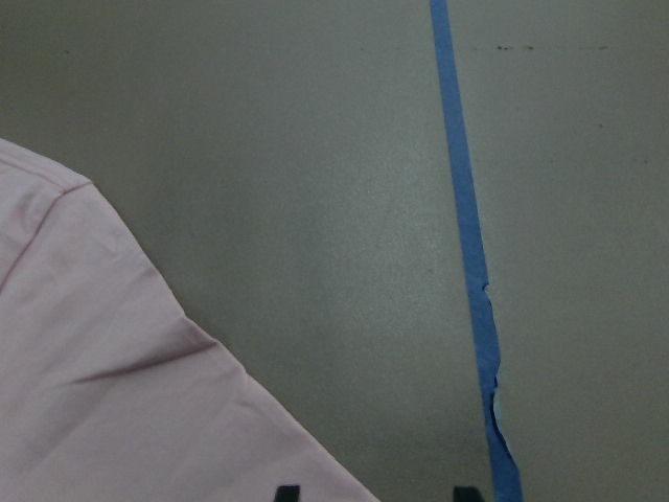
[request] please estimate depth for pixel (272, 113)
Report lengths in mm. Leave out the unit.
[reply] 256
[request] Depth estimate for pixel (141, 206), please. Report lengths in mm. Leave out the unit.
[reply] 229
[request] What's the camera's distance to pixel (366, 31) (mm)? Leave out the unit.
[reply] 285
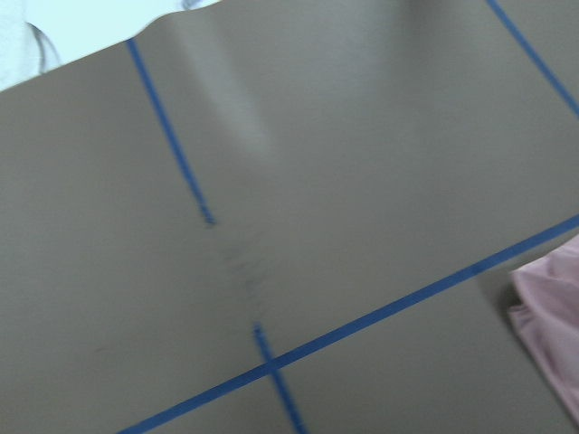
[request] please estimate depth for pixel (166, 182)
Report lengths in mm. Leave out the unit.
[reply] 440
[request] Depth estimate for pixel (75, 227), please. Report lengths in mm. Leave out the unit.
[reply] 432
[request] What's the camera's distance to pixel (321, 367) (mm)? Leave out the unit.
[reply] 380
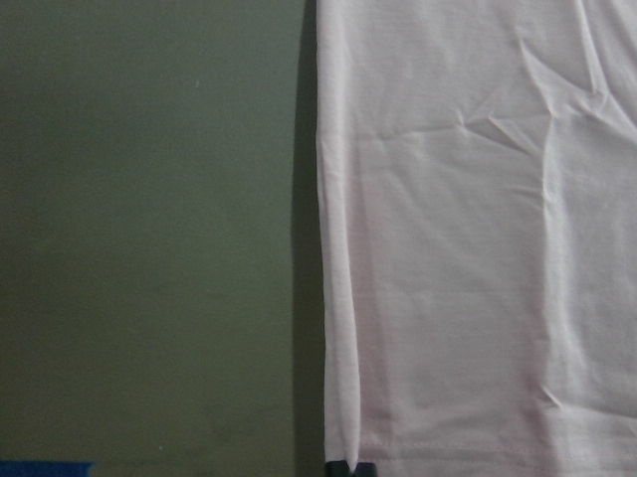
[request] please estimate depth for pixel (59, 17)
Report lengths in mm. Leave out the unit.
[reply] 174
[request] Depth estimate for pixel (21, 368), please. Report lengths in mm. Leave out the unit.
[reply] 157
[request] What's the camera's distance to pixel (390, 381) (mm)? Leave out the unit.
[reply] 175
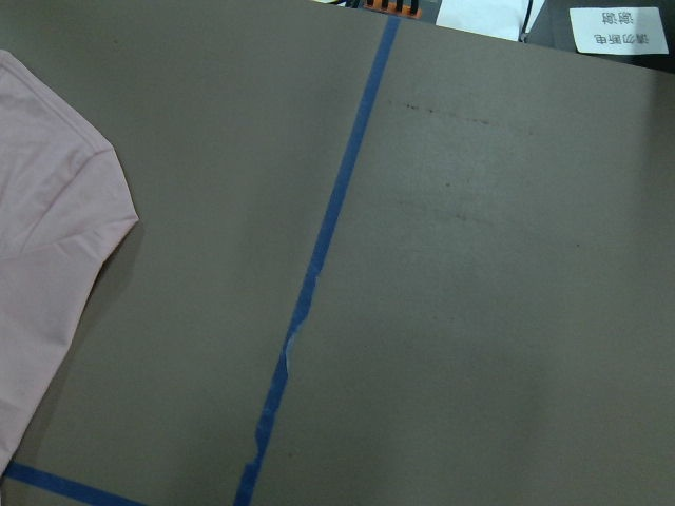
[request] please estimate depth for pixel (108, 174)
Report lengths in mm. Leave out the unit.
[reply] 372
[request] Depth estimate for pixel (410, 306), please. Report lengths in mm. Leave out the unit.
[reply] 339
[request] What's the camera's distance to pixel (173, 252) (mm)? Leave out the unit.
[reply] 355
